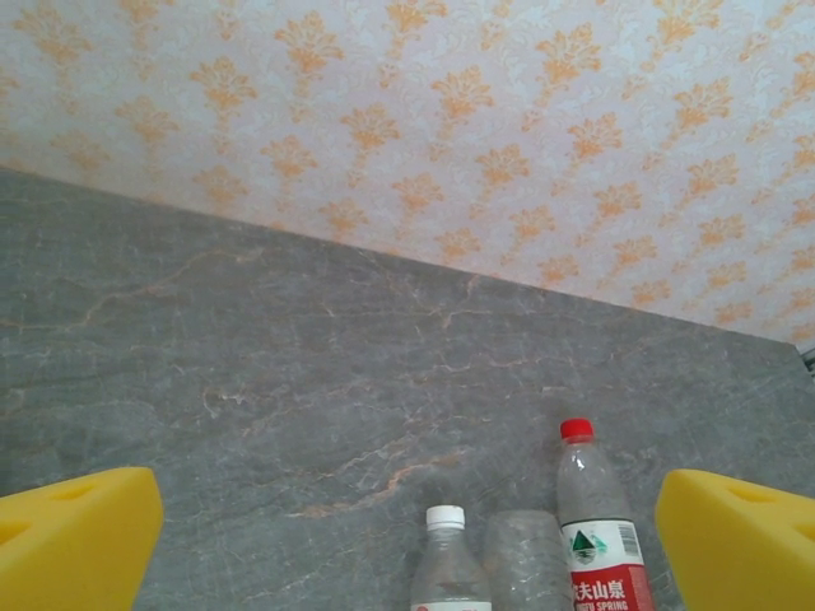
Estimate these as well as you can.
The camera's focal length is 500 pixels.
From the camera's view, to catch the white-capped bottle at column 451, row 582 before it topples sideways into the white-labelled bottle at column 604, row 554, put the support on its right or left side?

Right.

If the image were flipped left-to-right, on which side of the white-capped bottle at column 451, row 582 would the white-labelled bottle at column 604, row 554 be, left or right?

Left.

